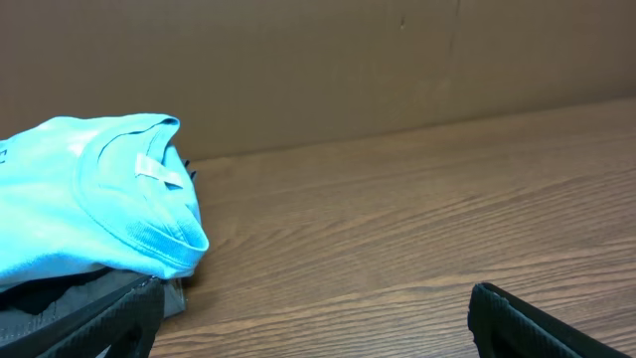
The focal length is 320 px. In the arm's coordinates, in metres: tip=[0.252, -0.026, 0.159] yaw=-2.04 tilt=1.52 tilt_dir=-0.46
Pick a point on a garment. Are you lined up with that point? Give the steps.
Garment: pixel (100, 207)
Spot straight below the gripper: below the image
Error right in the image ≈ -0.180 m
Error up in the image ≈ 0.147 m
Image right, in the arm's axes = (cos(yaw), sin(yaw)) = (cos(-2.04), sin(-2.04)) = (-0.452, -0.892)
Image up, in the arm's axes = (-sin(yaw), cos(yaw)) = (0.892, -0.452)
Move = error right × image right + error up × image up = -0.180 × (-0.452, -0.892) + 0.147 × (0.892, -0.452) = (0.212, 0.094) m
Target = tip + move = (0.252, -0.026) + (0.212, 0.094) = (0.464, 0.068) m
Length of the move = √(0.212² + 0.094²) = 0.232 m
Lined up (within 0.02 m)? 0.232 ≥ 0.02, so no
